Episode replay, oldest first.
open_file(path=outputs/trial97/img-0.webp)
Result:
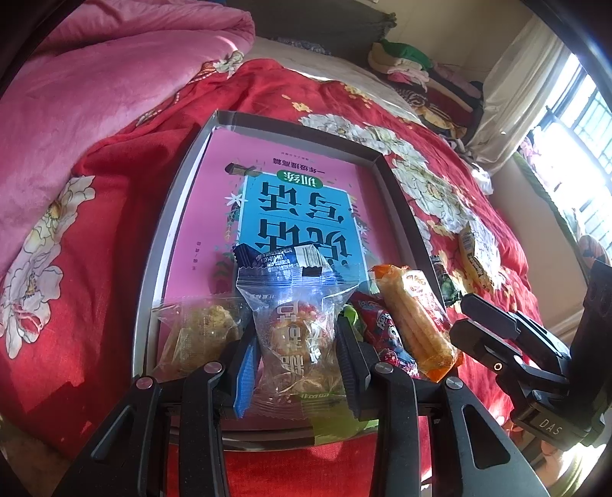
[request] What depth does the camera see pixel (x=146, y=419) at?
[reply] 1.9 inches
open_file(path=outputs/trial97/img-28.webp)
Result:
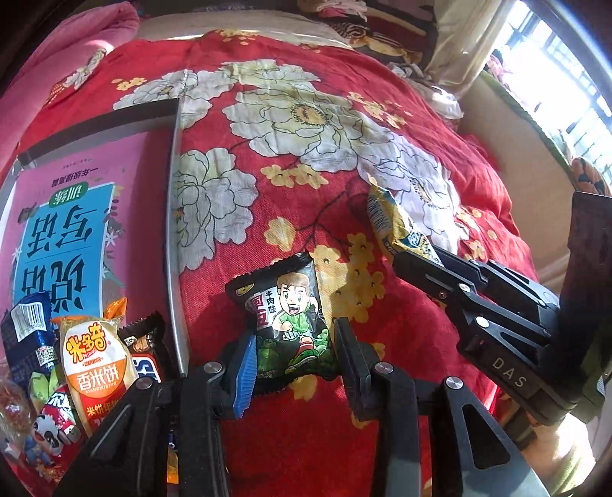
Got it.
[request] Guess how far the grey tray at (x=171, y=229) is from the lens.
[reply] 4.6 inches
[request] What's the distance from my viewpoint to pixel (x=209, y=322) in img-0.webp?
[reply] 4.5 inches
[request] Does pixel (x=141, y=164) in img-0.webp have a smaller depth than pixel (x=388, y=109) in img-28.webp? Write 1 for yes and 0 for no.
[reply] 1
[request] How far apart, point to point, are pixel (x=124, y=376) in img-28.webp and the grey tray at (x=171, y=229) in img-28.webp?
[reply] 3.2 inches
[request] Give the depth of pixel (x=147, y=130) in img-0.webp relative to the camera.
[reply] 7.9 inches
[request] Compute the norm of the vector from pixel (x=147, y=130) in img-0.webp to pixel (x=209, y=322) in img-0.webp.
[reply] 9.5 inches
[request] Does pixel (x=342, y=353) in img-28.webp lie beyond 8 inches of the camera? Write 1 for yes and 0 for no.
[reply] 0
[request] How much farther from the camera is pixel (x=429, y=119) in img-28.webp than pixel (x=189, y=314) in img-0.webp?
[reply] 7.7 inches
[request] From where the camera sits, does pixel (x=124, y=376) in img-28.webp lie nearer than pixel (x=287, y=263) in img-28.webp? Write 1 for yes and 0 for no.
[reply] 1
